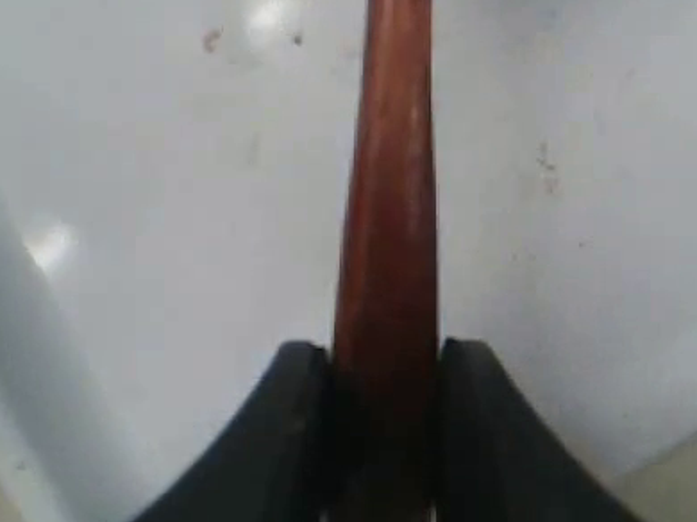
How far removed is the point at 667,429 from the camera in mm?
211

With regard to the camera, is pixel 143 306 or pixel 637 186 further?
pixel 637 186

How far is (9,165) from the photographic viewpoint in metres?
0.152

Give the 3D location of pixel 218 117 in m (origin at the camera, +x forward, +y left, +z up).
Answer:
(0.160, 0.024, 0.026)

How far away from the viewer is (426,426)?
109 millimetres

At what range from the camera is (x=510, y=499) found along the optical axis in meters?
0.081

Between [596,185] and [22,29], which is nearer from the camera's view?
[22,29]

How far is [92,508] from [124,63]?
0.274 feet

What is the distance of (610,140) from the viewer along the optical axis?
0.188 meters

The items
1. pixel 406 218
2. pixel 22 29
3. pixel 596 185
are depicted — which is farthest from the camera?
pixel 596 185

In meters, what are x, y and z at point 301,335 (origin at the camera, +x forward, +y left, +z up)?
(0.179, 0.009, -0.015)

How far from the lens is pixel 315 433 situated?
0.316 feet

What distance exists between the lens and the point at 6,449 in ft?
0.538

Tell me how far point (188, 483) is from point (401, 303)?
0.033 metres

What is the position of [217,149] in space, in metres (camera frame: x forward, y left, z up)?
(0.161, 0.024, 0.020)

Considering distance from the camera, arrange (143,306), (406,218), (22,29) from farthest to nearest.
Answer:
(143,306) > (22,29) > (406,218)

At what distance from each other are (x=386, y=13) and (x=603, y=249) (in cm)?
11.1

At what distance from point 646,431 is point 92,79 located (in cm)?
14.7

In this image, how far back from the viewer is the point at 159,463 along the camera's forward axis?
178 mm

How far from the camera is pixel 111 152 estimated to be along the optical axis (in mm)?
156

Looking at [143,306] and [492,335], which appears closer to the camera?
[143,306]

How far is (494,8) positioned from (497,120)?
2.3cm

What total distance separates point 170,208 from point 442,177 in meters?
0.054
